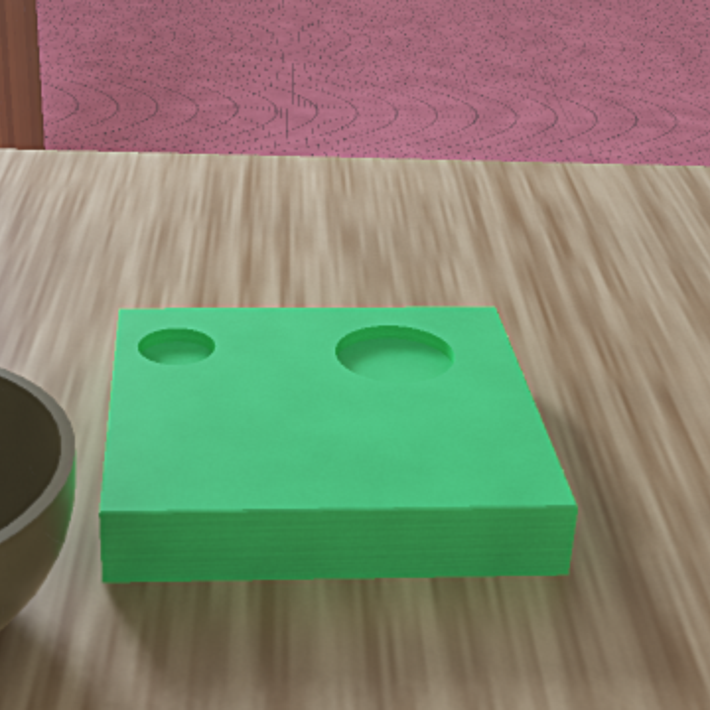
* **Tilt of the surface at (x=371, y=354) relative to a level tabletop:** 0°
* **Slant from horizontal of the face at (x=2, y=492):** 56°
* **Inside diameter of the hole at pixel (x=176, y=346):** 0.9 inches
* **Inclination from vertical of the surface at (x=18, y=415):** 5°
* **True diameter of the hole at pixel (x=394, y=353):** 1.3 inches
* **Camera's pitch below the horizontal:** 29°
